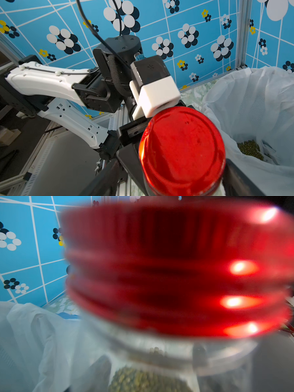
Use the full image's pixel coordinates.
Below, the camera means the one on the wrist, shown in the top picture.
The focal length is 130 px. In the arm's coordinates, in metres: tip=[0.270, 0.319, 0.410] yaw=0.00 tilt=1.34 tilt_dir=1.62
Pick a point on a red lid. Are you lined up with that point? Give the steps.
Red lid: at (183, 155)
Going straight down, the gripper lands at: (167, 166)
Error right in the picture ≈ 0.014 m
Error up in the picture ≈ -0.002 m
Picture right, in the arm's axes = (cos(yaw), sin(yaw)) = (cos(0.00), sin(0.00)) = (1.000, 0.000)
Picture up, in the arm's axes = (-sin(yaw), cos(yaw)) = (0.000, 1.000)
Move = error right * picture right + error up * picture up = 0.014 * (1.000, 0.000) + (-0.002) * (0.000, 1.000) = (0.014, -0.002) m
New position = tip + move = (0.270, 0.319) + (0.014, -0.002) = (0.284, 0.317) m
Length of the move = sqrt(0.014^2 + (-0.002)^2) = 0.014 m
Lined up (within 0.02 m)? 0.014 < 0.02, so yes
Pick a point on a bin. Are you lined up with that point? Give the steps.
Bin: at (275, 109)
Going straight down, the gripper lands at: (167, 166)
Error right in the picture ≈ 0.247 m
Error up in the picture ≈ 0.200 m
Picture right, in the arm's axes = (cos(yaw), sin(yaw)) = (cos(0.00), sin(0.00)) = (1.000, 0.000)
Picture up, in the arm's axes = (-sin(yaw), cos(yaw)) = (0.000, 1.000)
Move = error right * picture right + error up * picture up = 0.247 * (1.000, 0.000) + 0.200 * (0.000, 1.000) = (0.247, 0.200) m
New position = tip + move = (0.270, 0.319) + (0.247, 0.200) = (0.517, 0.519) m
Length of the move = sqrt(0.247^2 + 0.200^2) = 0.318 m
Lined up (within 0.02 m)? 0.318 >= 0.02, so no
